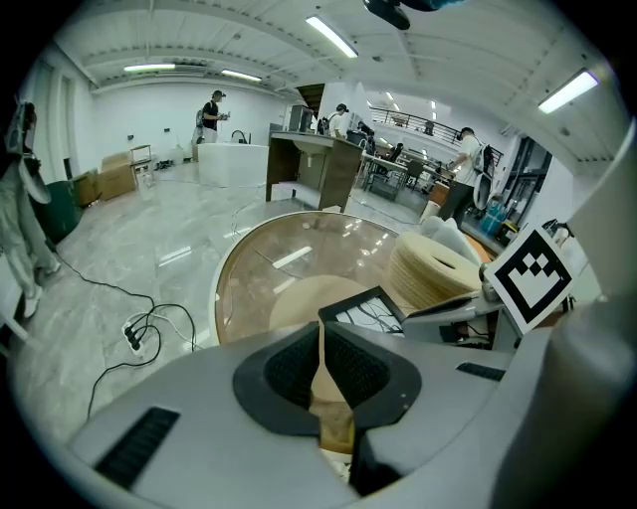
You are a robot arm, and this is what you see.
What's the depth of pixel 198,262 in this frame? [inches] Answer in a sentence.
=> The range from the camera to pixel 198,262 is 29.7 inches.
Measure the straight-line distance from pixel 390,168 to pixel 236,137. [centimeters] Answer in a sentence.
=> The distance separating pixel 390,168 and pixel 236,137 is roughly 305.5 centimeters.
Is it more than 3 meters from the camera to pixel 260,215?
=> Nope.
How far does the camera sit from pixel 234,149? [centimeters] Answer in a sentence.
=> The distance between the lens and pixel 234,149 is 156.9 centimeters.
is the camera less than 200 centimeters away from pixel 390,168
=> Nope.
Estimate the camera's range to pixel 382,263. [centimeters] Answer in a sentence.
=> Pixel 382,263 has a depth from the camera of 55.6 centimeters.
